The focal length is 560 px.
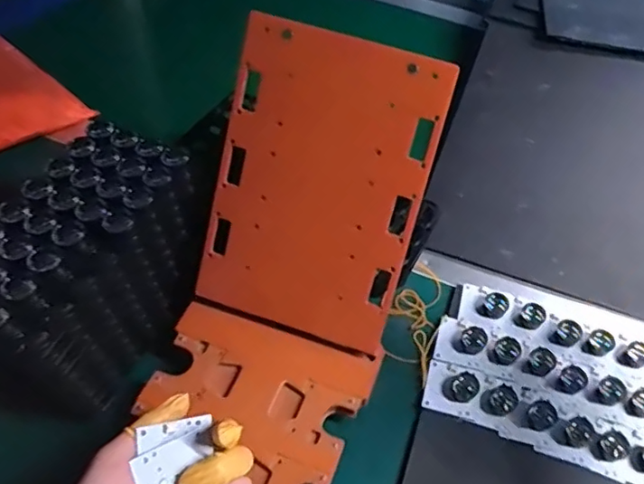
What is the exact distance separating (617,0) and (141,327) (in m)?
0.737

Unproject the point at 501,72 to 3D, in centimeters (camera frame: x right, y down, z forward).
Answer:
(22.7, -21.3, 67.5)

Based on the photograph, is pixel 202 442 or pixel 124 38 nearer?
pixel 202 442

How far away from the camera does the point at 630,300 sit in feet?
1.715

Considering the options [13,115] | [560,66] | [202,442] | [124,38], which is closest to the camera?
[202,442]

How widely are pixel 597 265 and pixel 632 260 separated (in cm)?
3.8

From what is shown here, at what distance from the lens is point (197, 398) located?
0.448m

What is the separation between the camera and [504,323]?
0.514 metres

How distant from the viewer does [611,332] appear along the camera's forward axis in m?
0.506

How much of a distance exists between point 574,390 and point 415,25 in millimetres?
587

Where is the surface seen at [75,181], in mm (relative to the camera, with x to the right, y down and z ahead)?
(-183, -46, 439)

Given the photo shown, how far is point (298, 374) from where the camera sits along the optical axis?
1.496 feet

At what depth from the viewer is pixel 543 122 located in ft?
2.126

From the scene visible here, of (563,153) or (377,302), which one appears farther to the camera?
(563,153)

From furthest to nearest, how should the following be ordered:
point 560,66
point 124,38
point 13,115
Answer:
point 124,38
point 560,66
point 13,115

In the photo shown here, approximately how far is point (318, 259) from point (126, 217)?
0.479 ft

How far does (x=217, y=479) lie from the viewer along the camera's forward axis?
0.365m

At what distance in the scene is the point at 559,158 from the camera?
623mm

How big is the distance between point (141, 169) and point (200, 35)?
1.900 ft

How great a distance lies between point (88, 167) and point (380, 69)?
0.771 ft

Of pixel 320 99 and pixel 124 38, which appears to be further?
pixel 124 38

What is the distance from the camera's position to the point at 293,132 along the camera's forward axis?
0.422 meters

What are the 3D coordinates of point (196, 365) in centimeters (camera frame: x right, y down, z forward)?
(-9.8, 9.7, 46.4)
